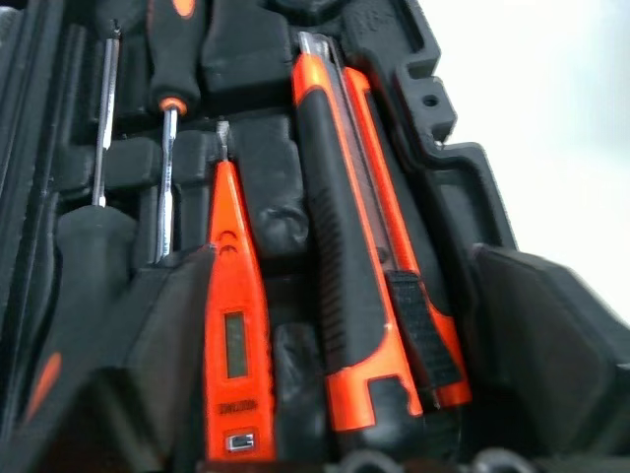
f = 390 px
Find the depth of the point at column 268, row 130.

5.0 inches

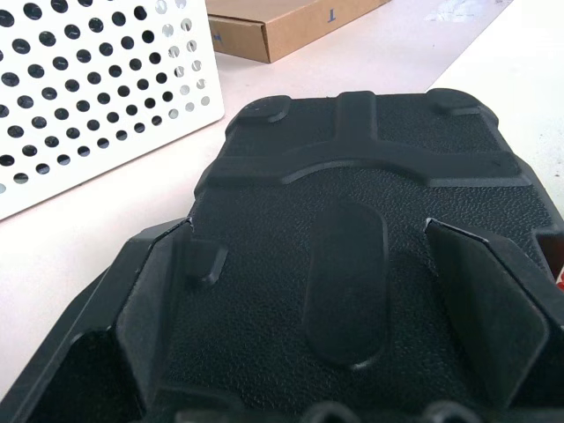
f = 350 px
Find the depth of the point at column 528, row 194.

4.3 inches

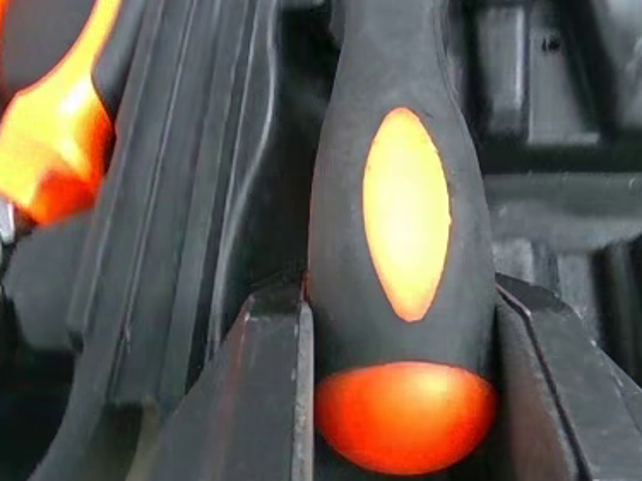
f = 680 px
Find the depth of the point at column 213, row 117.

4.7 inches

